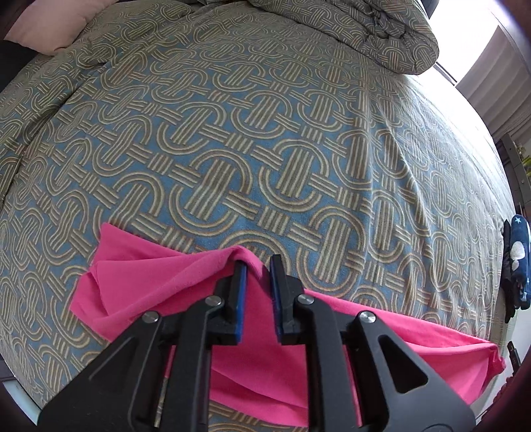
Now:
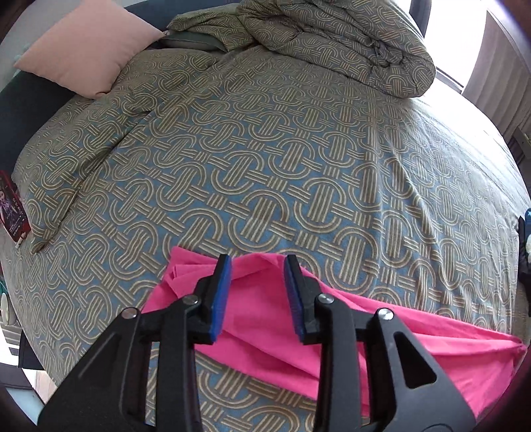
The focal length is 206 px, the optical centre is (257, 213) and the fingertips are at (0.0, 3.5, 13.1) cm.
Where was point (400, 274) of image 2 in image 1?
[388, 271]
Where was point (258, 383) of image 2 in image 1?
[212, 402]
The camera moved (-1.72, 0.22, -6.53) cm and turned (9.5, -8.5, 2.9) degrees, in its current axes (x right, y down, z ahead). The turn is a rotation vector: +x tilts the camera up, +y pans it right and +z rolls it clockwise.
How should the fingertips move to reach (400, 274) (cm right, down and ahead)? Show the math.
Match in image 1: (388, 271)
Lens distortion: too large to triangulate
Depth by eye ~ 21.9 cm
Right of the camera ~ 19.3 cm
Down from the camera ~ 8.3 cm
From the fingertips = (right, down, depth) - fingertips = (19.3, 8.3, 21.9) - (0.0, 3.5, 13.1) = (19.3, 4.8, 8.8) cm
Between the fingers? no
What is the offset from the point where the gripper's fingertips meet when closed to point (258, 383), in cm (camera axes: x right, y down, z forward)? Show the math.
Match in image 1: (212, 402)
Lens distortion: too large to triangulate
Depth by eye ~ 15.4 cm
Right of the camera ~ 0.1 cm
Down from the camera ~ 17.2 cm
From the fingertips = (right, down, depth) - fingertips = (0.1, 17.2, 15.4) - (0.0, 3.5, 13.1) = (0.1, 13.7, 2.3) cm
Between the fingers? no
